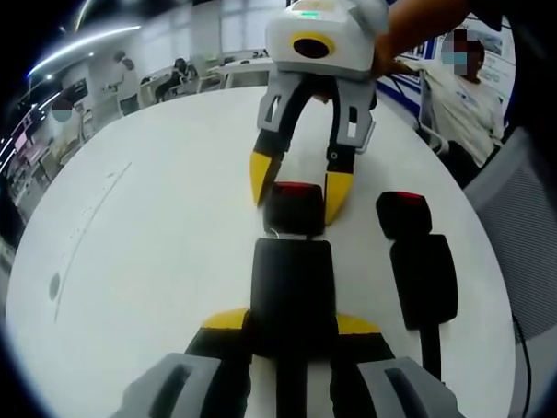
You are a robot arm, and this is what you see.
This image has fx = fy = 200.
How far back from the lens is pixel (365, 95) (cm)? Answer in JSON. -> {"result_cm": 12.9}
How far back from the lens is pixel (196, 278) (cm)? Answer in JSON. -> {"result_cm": 13.7}
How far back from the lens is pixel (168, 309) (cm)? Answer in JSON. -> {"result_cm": 11.8}
